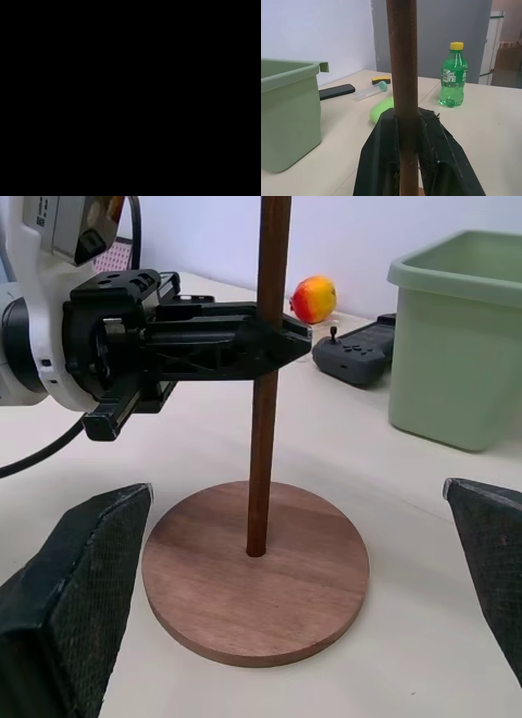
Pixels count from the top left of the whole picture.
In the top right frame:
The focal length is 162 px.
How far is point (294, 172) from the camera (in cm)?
24.8
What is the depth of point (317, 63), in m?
0.259
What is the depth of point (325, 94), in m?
0.505
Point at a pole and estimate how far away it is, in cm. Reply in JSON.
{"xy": [401, 61], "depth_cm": 7.0}
